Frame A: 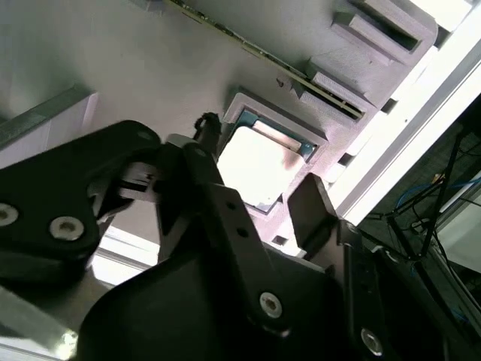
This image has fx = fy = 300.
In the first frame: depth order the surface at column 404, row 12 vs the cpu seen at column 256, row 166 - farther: the cpu seen at column 256, row 166
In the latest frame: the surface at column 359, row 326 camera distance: 70 mm
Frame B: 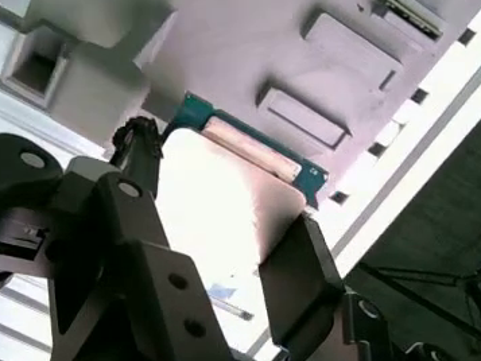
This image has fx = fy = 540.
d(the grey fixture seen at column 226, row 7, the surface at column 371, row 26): 81 mm
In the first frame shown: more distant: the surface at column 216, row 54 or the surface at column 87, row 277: the surface at column 216, row 54
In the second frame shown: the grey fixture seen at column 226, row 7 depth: 310 mm
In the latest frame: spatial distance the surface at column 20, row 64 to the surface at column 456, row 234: 1250 mm
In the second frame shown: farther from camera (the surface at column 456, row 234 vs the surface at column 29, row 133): the surface at column 456, row 234
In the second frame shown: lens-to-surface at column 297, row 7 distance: 310 mm
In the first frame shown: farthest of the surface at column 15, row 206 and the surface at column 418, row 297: the surface at column 418, row 297
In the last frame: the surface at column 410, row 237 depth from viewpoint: 1347 mm
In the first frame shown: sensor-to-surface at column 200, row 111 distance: 169 mm
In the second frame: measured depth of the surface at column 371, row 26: 314 mm
